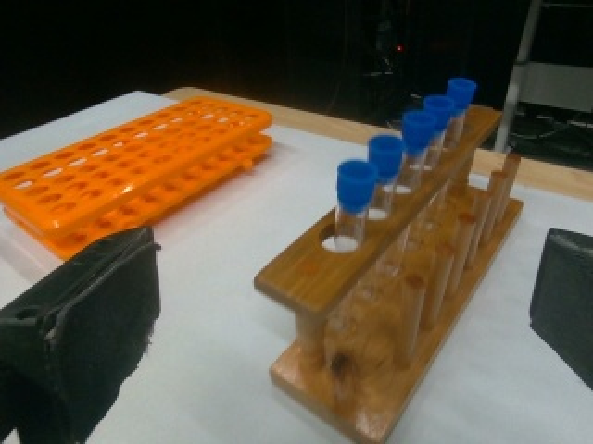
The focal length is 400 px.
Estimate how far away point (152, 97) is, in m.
0.638
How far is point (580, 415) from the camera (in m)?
0.200
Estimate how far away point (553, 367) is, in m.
0.222
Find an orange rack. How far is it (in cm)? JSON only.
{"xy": [100, 187], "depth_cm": 31.9}
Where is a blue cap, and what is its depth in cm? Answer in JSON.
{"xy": [356, 171], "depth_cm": 17.0}
